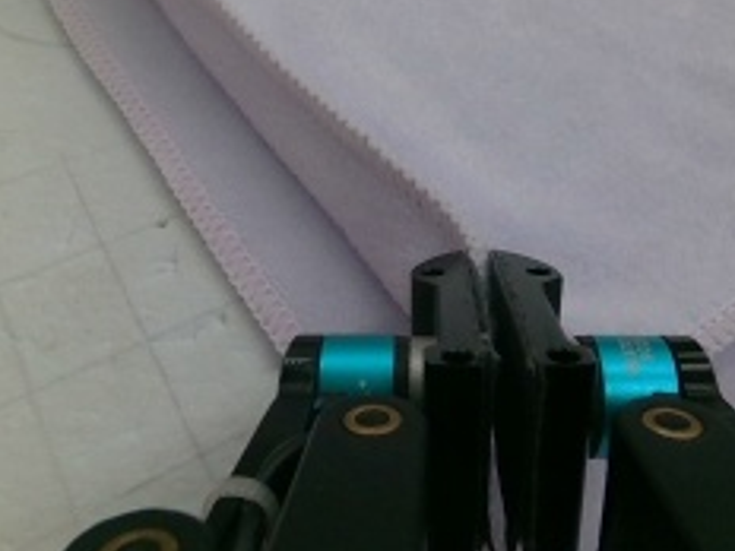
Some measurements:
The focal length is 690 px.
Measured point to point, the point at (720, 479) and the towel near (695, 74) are 14 centimetres apart.
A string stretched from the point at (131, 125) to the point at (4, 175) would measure 3 centimetres.
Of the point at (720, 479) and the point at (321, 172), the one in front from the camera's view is the point at (720, 479).
